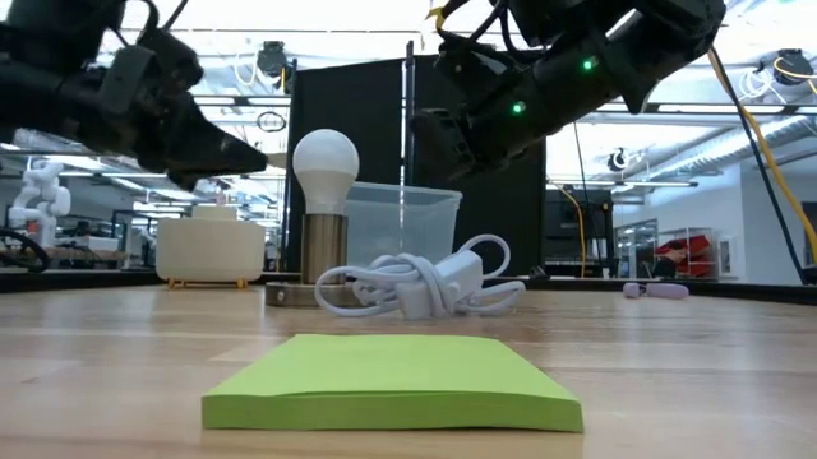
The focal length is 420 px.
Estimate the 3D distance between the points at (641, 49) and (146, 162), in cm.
41.0
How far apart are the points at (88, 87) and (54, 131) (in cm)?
4.7
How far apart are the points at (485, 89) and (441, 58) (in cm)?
4.5
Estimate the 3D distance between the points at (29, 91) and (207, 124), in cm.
12.4
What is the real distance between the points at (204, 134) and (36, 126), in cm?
12.5
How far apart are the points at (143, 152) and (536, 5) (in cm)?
33.2
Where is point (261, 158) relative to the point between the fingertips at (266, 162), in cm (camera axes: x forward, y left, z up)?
-1.0, 0.1, 0.2
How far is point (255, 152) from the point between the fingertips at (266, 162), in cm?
1.5
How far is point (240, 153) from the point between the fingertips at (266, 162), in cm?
2.4
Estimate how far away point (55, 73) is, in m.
0.322
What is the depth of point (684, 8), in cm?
28.8
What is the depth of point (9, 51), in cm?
32.1
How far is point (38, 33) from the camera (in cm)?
31.4
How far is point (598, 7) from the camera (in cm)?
31.9
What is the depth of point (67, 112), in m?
0.320
